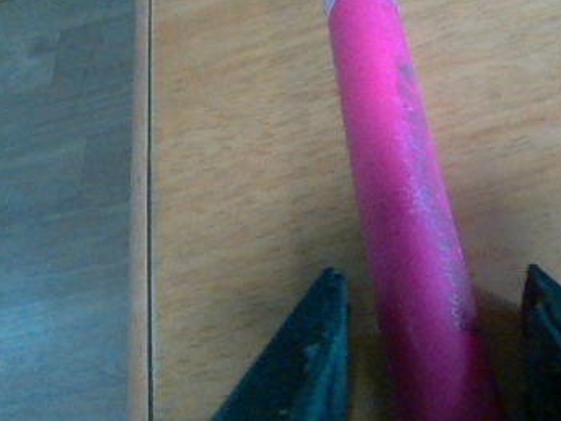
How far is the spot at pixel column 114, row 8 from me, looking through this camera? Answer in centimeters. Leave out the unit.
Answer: 97.5
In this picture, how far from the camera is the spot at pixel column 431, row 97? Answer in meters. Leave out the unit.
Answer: 0.128
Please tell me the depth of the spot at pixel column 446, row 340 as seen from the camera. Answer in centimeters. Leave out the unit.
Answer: 9.1
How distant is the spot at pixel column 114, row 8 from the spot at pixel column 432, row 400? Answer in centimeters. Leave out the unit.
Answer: 98.0
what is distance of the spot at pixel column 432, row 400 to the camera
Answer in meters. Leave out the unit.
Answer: 0.088
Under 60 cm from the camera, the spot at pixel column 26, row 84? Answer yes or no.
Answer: No
